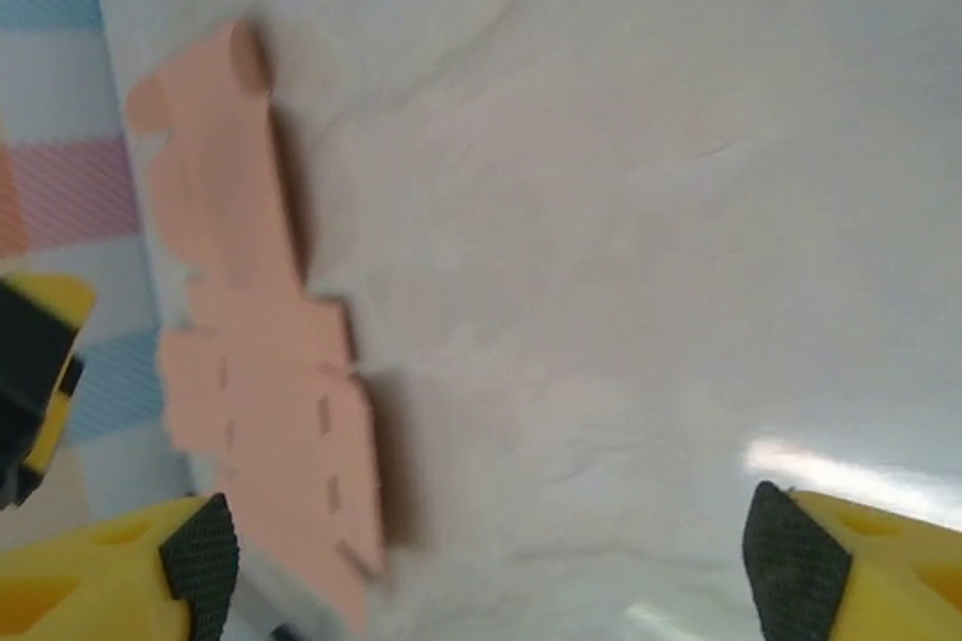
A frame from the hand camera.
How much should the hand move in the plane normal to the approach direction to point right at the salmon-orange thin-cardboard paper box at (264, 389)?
13.8 cm left; 19.1 cm down
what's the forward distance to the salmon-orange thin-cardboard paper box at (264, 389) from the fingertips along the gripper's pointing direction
29.2 cm
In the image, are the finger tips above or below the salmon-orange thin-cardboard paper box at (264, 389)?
below
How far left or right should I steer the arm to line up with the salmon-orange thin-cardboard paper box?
13.8 cm left
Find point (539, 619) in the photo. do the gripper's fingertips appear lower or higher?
higher
